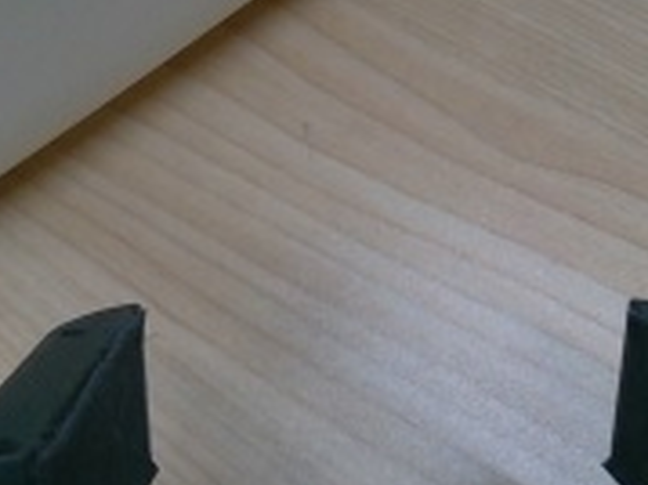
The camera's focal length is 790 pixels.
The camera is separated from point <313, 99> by 6 in.
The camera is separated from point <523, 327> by 5 in.
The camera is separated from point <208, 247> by 6 in.
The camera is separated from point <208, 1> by 6 in.
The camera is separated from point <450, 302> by 5 in.
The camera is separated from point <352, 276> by 5 in.
